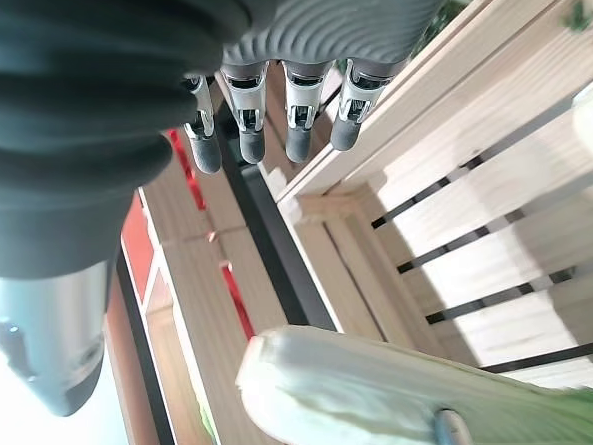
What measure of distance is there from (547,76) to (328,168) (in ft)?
0.859

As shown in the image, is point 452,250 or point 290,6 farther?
point 452,250

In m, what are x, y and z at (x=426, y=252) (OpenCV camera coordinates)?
(0.198, 0.046, 0.498)

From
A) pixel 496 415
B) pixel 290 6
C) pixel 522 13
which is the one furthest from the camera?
pixel 522 13

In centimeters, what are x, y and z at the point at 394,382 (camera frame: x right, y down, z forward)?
(3.3, 5.4, 10.7)

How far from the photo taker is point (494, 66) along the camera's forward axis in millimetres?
350

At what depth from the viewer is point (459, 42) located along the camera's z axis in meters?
0.302

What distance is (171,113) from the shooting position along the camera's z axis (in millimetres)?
63

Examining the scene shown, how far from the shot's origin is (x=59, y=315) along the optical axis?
0.216ft

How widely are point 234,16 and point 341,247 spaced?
436 millimetres

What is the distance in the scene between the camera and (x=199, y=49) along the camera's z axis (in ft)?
0.198

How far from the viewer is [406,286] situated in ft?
1.703

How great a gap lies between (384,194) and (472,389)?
1.423 feet

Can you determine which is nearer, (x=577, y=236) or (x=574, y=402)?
(x=574, y=402)

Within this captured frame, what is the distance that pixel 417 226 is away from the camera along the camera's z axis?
0.505 meters

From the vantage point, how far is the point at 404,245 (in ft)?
1.698

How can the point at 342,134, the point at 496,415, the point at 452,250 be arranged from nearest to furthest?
the point at 496,415 < the point at 342,134 < the point at 452,250

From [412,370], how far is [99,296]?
0.100m

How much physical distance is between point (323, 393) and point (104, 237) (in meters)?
0.080

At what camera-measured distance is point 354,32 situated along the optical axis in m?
0.081

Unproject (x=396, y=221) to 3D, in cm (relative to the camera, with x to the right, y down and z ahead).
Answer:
(16.1, -0.1, 52.4)

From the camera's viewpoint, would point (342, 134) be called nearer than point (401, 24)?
No

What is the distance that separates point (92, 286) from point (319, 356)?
7.1 centimetres
